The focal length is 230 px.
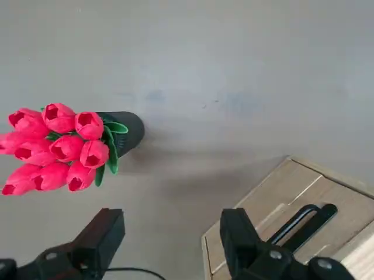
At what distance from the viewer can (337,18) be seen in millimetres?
552

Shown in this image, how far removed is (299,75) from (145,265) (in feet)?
2.170

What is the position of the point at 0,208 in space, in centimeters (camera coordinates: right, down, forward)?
(-51.8, 18.2, 61.7)

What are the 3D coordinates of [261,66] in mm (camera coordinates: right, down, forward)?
(183, -193, 568)

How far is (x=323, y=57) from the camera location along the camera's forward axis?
1.853 ft

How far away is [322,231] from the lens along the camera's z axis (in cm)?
34.1

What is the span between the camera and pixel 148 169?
0.604m

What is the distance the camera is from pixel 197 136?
592 mm

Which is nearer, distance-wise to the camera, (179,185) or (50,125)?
(50,125)

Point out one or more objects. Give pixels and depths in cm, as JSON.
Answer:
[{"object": "tulip", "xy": [56, 149], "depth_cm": 25.6}]

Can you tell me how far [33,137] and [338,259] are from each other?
404 millimetres

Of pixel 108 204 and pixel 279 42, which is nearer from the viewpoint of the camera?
pixel 279 42

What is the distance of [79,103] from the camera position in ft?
1.901

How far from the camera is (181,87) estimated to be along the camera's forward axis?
0.575 m

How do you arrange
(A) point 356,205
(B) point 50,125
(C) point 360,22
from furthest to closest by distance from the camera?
1. (C) point 360,22
2. (A) point 356,205
3. (B) point 50,125

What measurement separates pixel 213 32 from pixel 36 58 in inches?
17.60

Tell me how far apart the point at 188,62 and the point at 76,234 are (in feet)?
1.828

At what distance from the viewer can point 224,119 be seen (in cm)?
58.6
